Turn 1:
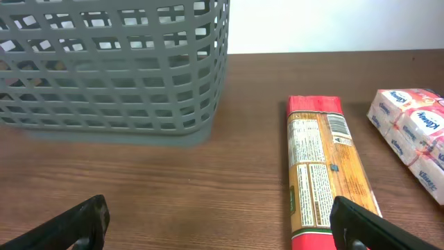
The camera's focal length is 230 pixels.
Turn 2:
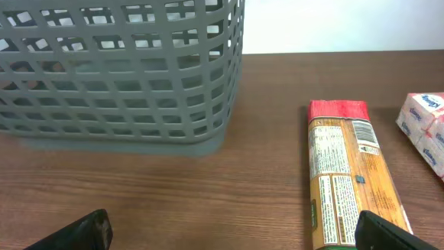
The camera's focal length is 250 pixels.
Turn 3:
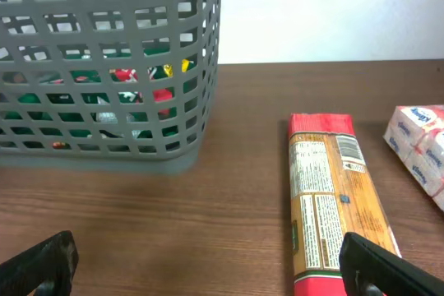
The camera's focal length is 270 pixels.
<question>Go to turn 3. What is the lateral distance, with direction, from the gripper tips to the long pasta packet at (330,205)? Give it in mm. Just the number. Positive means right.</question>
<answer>113</answer>
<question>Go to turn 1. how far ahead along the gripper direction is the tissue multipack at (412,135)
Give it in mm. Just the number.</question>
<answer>170</answer>
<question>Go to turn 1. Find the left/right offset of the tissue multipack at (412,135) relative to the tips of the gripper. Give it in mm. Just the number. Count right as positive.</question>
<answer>234</answer>
